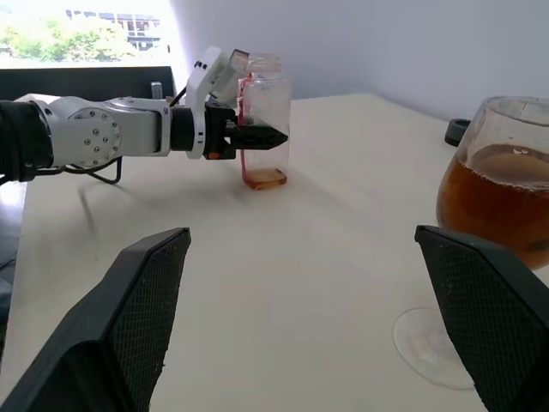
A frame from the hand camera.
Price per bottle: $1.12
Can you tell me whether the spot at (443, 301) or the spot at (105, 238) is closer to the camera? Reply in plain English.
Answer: The spot at (443, 301) and the spot at (105, 238) differ in depth, and the closer of them is the spot at (443, 301).
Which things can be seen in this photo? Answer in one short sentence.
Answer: There is a robot arm, a clear bottle, a stemmed glass of amber-brown liquid, a pale table, a window and a pair of dark gripper fingers.
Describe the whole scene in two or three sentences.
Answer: A robot arm with a black gripper reaches across a pale tabletop to a clear bottle with a little amber liquid at the bottom. A stemmed glass of amber-brown liquid stands on the right, and a window lets in daylight at the top left. The dark fingers of the camera's own gripper frame the view at the bottom.
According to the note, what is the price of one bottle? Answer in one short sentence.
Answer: One bottle costs $1.12.
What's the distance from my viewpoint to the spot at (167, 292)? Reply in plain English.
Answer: Relative to the camera, the spot at (167, 292) sits at a depth of 0.082 m.
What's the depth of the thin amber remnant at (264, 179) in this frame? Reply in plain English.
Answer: The z-distance from the camera to the thin amber remnant at (264, 179) is 0.443 m.
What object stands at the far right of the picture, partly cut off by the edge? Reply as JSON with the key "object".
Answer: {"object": "stemmed glass"}
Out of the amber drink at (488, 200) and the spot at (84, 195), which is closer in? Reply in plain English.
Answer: Of the amber drink at (488, 200) and the spot at (84, 195), the shallower in depth is the amber drink at (488, 200).
